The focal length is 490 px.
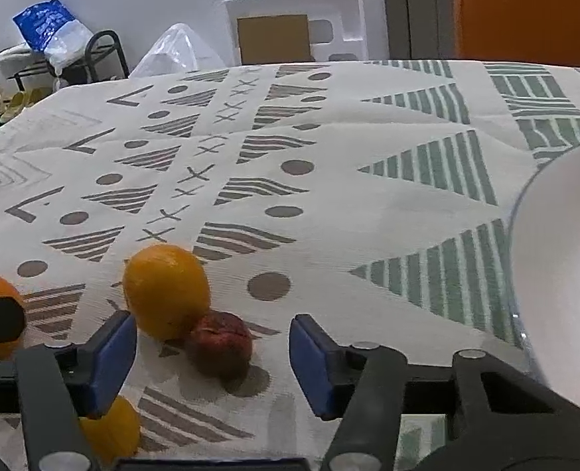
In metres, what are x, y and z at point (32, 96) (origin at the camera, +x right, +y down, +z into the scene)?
(-1.059, -0.578, 1.806)

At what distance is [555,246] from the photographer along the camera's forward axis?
179 millimetres

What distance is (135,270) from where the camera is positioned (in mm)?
188

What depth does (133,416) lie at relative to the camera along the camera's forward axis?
0.516ft

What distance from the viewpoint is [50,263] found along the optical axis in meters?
0.239

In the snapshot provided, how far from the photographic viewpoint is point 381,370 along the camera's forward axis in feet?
0.293

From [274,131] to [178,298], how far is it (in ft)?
0.551

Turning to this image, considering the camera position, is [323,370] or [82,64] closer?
[323,370]

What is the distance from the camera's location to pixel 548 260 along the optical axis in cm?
17.3

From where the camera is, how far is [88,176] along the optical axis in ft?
1.037

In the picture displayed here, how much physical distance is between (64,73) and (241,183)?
1.770 metres

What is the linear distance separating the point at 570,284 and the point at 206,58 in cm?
154.0

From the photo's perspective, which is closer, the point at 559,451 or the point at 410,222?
the point at 559,451

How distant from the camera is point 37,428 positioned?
0.061m

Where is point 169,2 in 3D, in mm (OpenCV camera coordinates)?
(-410, -831, 1589)

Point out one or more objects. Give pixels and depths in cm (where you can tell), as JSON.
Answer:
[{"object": "white plate", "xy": [563, 270], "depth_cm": 17.7}, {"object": "small orange fruit", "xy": [113, 426]}, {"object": "dark red fruit", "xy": [219, 343], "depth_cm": 17.6}]

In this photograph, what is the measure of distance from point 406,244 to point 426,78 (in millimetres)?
194

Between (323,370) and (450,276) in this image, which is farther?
(450,276)
